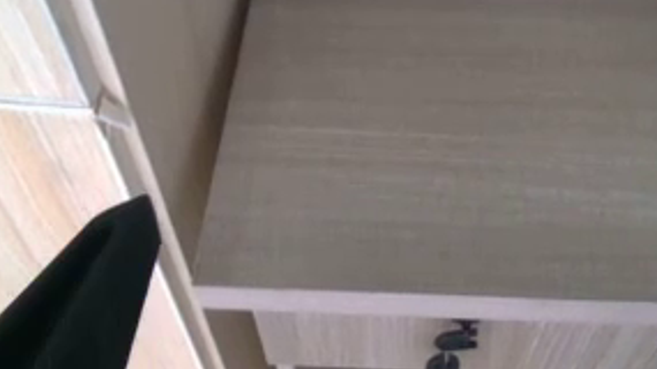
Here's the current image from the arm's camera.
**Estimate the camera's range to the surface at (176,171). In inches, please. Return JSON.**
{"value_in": 20.2}

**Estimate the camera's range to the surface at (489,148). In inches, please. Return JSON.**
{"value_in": 20.7}

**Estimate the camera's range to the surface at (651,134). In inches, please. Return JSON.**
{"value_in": 20.9}

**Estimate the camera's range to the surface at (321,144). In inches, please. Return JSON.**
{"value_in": 20.9}

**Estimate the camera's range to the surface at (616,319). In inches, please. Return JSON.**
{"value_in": 18.0}

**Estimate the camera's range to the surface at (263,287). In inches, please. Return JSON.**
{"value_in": 18.2}

